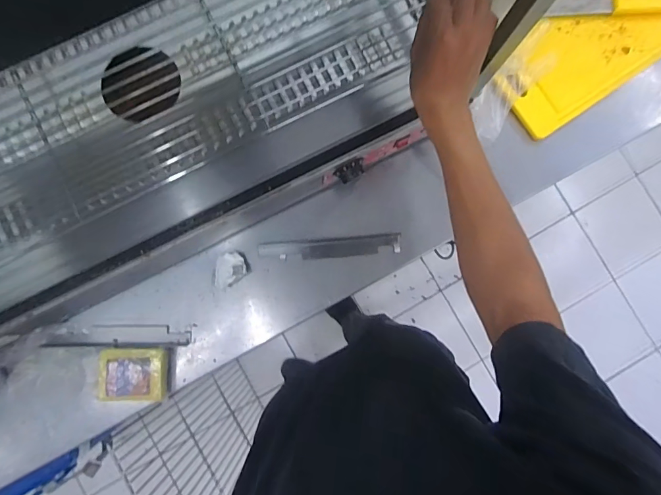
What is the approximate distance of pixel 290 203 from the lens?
0.718m

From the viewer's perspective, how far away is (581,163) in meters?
0.758

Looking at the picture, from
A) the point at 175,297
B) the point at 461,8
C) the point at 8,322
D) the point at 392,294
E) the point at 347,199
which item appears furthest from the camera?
the point at 392,294

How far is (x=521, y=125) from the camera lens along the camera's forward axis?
71.9 cm

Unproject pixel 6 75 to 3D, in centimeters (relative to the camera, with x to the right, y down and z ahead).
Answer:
(-46.2, -24.5, 58.1)

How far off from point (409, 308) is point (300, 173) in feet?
3.467

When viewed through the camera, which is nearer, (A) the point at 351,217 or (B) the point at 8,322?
(B) the point at 8,322

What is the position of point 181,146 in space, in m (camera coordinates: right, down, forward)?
(-0.213, -0.145, 0.583)

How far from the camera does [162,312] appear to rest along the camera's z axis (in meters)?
0.695

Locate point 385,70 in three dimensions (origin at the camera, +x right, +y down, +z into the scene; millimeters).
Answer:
(80, -257, 591)

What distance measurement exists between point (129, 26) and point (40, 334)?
50.3 cm

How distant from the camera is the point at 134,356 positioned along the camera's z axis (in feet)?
2.173

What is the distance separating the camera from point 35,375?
0.685m

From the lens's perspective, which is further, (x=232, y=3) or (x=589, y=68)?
(x=589, y=68)

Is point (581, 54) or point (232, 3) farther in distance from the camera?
point (581, 54)

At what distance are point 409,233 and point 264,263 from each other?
260 mm

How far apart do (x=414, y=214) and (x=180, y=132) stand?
40.5cm

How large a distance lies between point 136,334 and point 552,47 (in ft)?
2.882

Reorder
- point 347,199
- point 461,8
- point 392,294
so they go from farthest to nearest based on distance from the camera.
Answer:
1. point 392,294
2. point 347,199
3. point 461,8

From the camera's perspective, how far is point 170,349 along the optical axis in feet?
2.251

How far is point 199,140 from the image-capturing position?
58.7 cm

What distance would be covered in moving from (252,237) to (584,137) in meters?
0.623

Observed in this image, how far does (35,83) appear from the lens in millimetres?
594
